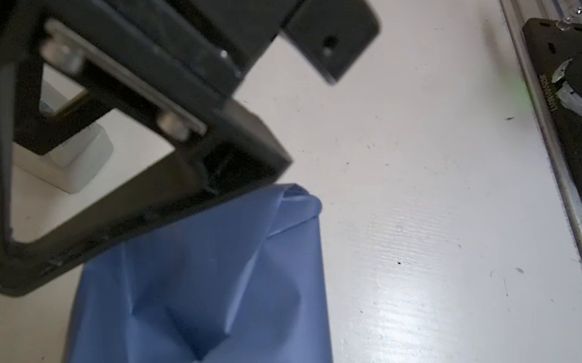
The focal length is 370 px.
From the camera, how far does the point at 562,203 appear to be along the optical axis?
13.64 inches

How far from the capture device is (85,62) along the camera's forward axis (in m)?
0.059

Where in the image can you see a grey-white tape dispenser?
(73,162)

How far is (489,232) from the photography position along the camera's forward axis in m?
0.318

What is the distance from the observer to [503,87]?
15.99 inches

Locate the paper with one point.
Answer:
(199,317)

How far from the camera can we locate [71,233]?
8.2 centimetres

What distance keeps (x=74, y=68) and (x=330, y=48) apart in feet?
0.154

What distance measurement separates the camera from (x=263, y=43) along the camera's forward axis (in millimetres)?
67

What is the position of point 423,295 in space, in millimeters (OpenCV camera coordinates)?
(90, 76, 281)

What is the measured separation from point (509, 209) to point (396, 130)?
0.105 meters

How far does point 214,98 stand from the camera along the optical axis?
6.5 centimetres

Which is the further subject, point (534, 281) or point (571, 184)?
point (571, 184)

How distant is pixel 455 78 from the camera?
401mm

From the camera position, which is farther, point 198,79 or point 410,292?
point 410,292

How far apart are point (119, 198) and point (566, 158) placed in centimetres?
39.6

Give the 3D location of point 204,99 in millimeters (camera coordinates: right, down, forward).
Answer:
(-16, -13, 64)

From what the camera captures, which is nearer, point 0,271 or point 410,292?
point 0,271

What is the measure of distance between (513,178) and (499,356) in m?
0.144
